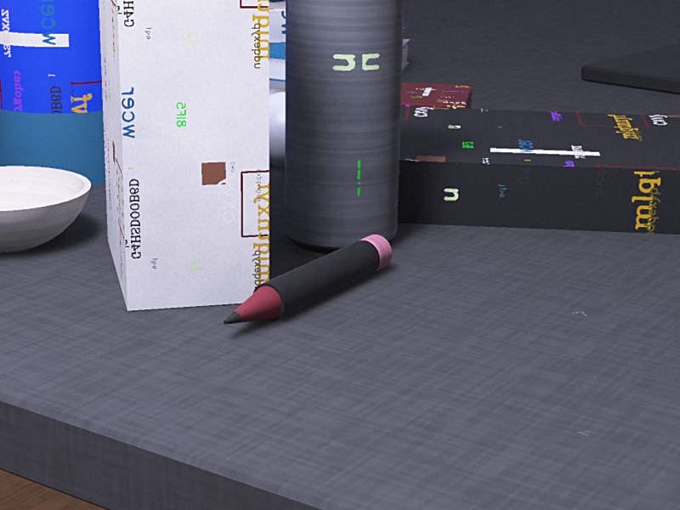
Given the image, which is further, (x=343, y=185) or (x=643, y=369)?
(x=343, y=185)

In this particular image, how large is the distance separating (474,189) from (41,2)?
244mm

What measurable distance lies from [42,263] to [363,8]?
18.0 centimetres

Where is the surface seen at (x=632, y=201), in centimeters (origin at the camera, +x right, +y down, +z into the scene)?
(14.2, -2.6, 65.3)

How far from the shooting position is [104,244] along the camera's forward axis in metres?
0.63

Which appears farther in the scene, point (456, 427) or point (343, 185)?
point (343, 185)

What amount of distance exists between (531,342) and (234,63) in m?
0.16

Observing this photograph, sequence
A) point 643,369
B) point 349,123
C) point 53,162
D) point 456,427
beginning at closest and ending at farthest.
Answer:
point 456,427 → point 643,369 → point 349,123 → point 53,162

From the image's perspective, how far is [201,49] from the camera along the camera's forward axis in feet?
1.69

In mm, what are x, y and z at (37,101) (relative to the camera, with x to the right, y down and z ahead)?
(-159, -81, 710)

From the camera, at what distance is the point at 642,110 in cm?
95.3

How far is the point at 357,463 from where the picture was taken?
41.3 cm

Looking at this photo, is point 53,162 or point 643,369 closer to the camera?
point 643,369

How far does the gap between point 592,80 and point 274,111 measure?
387 millimetres

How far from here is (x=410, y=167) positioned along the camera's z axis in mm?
658

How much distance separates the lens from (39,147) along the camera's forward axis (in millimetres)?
718

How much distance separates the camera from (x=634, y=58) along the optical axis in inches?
43.24

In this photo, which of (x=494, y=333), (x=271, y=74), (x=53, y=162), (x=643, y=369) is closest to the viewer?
(x=643, y=369)

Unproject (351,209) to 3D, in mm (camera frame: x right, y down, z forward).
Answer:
(5, -20, 606)

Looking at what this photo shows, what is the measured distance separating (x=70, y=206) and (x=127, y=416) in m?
0.18

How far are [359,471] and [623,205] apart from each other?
0.29 meters

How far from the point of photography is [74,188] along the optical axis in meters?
0.64

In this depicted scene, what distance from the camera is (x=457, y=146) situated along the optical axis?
690 millimetres
